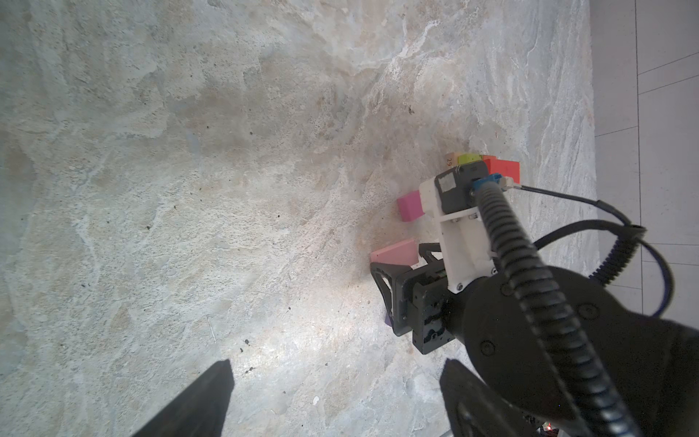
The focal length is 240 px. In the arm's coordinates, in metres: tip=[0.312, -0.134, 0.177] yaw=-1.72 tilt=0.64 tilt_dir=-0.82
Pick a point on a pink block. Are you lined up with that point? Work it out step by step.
Pink block: pixel (409, 202)
Where the gripper would land if lowered vertically: (263, 290)
Gap right in the picture ≈ 0.171 m
Gap up in the picture ≈ 0.090 m
Picture right, in the arm's axes = (cos(yaw), sin(yaw)) = (cos(-1.72), sin(-1.72)) = (-0.149, -0.989)
Picture up, in the arm's axes = (-sin(yaw), cos(yaw)) = (0.989, -0.149)
Move = gap right × picture right + gap up × picture up = 0.171 × (-0.149, -0.989) + 0.090 × (0.989, -0.149) = (0.064, -0.183) m
New position = tip + move = (0.312, -0.134) + (0.064, -0.183) = (0.376, -0.317) m
Distance to move = √(0.064² + (-0.183)²) = 0.194 m
Lined up (within 0.02 m)? 0.194 ≥ 0.02, so no
